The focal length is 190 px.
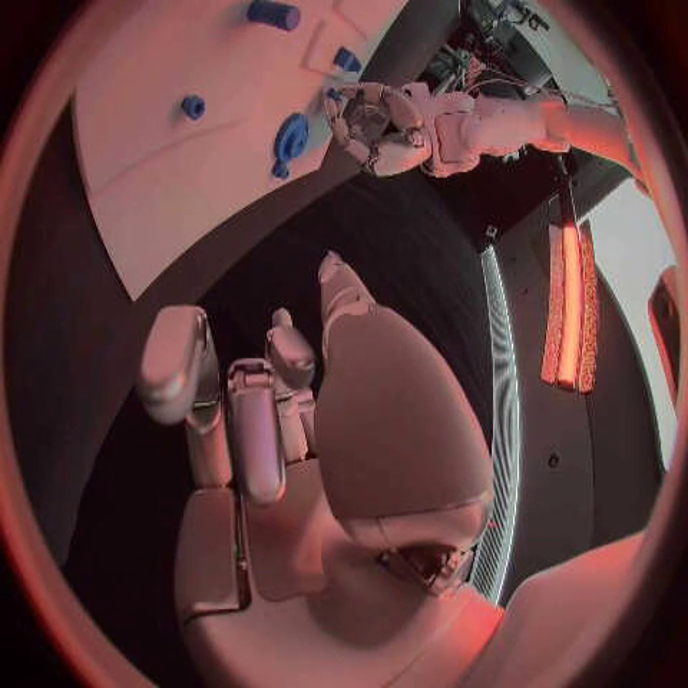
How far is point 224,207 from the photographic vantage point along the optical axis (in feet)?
0.65

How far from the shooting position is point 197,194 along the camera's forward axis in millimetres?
143

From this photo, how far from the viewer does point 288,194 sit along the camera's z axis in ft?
1.10

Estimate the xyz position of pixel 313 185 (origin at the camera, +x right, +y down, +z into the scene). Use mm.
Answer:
(-63, -311, 414)

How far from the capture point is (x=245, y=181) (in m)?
0.20

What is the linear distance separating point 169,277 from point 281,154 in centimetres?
19.3

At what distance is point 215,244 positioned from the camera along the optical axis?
0.23 m

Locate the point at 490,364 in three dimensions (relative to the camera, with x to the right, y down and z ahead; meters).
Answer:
(1.675, 0.193, 1.733)

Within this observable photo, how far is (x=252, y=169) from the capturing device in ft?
0.65

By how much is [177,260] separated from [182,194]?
74 mm

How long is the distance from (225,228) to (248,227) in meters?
0.06

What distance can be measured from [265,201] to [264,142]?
10.9 centimetres

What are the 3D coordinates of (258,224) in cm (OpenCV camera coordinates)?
(-14.7, -17.5, 31.1)

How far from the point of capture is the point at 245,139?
0.15 metres

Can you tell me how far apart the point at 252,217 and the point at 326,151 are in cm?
20.3

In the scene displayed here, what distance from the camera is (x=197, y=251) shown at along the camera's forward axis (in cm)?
19.9

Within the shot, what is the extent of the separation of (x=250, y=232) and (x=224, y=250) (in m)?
0.06

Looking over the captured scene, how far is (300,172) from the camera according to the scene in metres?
0.31
